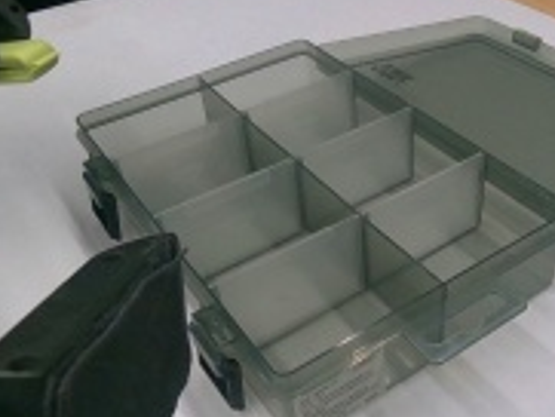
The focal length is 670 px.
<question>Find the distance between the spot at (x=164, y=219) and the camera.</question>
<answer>About 26.7 cm.</answer>
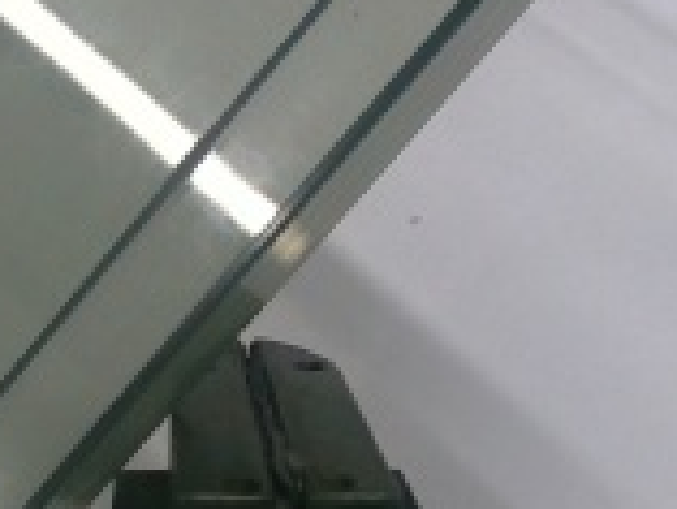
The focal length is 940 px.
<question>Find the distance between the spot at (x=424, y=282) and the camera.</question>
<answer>About 14.6 cm.</answer>
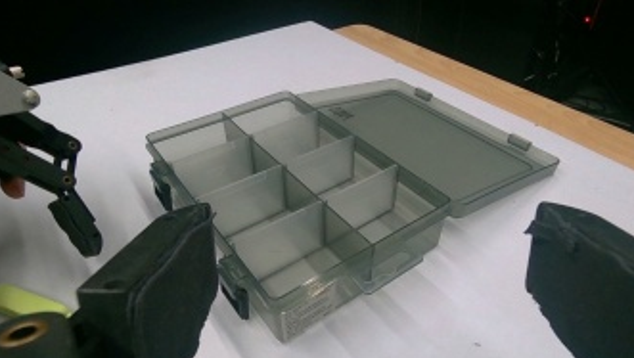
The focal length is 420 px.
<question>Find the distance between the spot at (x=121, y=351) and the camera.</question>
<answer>About 6.3 cm.</answer>
